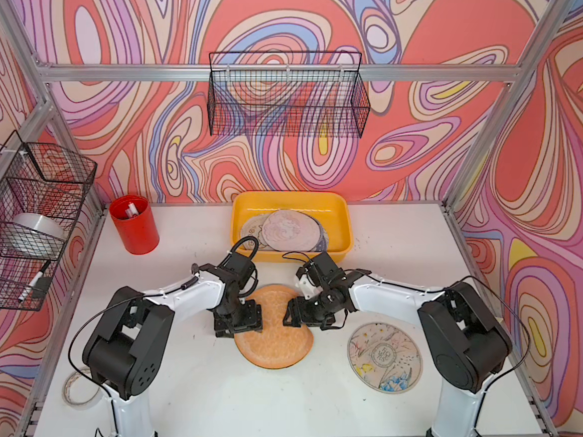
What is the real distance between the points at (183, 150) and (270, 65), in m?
0.365
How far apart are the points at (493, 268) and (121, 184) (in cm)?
116.4
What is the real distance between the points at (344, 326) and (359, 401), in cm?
19.1
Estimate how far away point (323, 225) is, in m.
1.169
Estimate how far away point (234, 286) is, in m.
0.717
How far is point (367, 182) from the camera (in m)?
1.201
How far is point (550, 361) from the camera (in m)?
0.845
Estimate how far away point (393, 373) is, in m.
0.879
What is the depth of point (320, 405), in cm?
83.1
